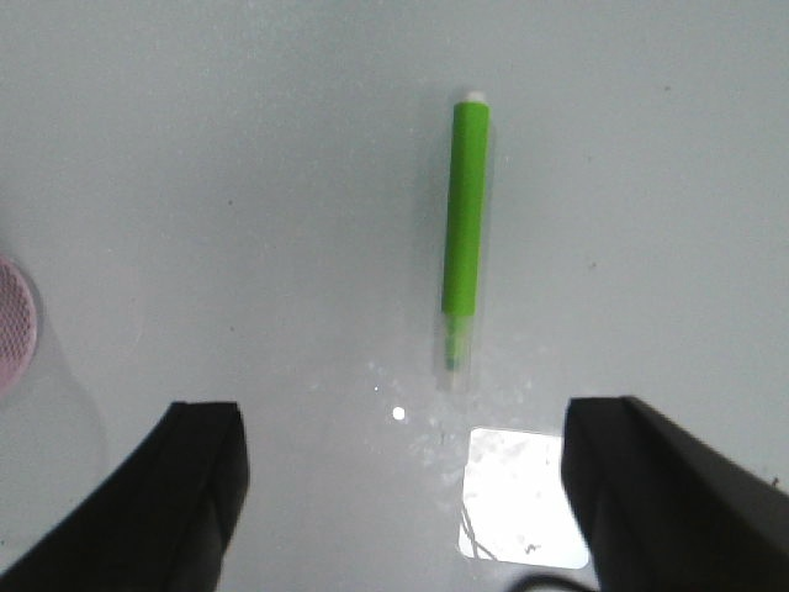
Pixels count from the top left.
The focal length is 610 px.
### What's the end-to-end length of the green marker, in m?
0.130

### Edge to edge, how wide is the green marker, in m?
0.015

